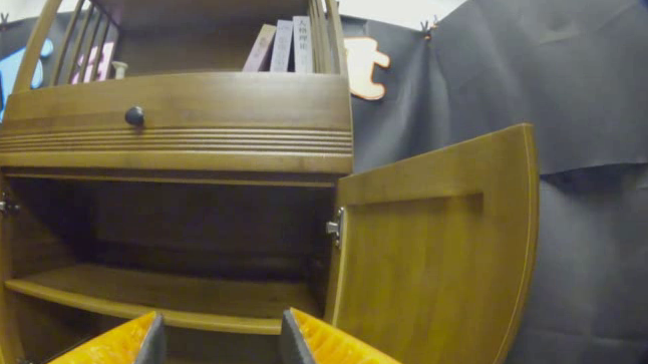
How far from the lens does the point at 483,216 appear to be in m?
0.164

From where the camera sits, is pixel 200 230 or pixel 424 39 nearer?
pixel 200 230

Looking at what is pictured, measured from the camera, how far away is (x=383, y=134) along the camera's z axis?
3.036ft

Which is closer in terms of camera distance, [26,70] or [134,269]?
[26,70]

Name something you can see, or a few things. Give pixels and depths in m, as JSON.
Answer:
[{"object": "wooden shoe cabinet", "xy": [180, 122], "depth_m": 0.310}, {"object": "dark round knob", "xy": [133, 115], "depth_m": 0.294}]

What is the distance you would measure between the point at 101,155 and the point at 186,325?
0.824 ft

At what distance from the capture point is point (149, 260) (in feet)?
1.898

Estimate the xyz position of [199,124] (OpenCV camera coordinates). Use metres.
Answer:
(-0.128, -0.070, 0.313)

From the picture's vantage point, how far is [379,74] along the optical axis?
97.7cm

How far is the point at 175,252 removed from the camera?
0.594 m

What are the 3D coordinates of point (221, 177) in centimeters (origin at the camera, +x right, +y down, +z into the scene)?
(-10.5, -0.5, 31.5)

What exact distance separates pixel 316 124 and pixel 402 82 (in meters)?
0.775

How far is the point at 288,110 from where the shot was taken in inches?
13.09

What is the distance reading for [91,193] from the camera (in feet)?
1.805

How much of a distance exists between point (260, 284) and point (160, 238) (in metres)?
0.244

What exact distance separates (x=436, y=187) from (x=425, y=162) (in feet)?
0.073

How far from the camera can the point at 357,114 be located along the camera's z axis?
918mm

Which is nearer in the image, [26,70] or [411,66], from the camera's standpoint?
[26,70]
